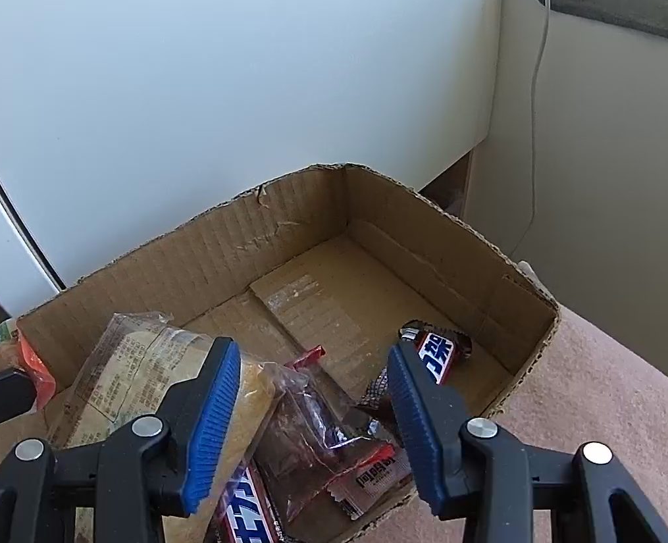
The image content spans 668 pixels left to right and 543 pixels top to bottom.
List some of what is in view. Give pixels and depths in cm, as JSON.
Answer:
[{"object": "open brown cardboard box", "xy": [446, 240], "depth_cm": 21.0}]

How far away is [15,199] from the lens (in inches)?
6.90

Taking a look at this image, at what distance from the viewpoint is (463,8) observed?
1.302 feet

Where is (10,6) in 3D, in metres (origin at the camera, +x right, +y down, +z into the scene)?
(-0.159, -0.129, 0.119)

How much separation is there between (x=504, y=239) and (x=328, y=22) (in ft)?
1.741

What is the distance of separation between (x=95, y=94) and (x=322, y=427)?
210 millimetres

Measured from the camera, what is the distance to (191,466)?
2.77 inches

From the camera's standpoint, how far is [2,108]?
5.71 inches

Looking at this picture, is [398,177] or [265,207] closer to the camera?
[265,207]

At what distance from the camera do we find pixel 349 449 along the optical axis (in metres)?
0.156

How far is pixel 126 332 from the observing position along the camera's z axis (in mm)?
161

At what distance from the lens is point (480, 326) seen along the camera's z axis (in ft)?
0.700

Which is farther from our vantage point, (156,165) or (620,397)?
(156,165)

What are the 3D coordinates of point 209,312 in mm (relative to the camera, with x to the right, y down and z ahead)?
(-77, 26, 244)

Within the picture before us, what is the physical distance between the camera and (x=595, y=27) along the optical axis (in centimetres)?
37.6

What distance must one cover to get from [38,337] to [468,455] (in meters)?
0.216
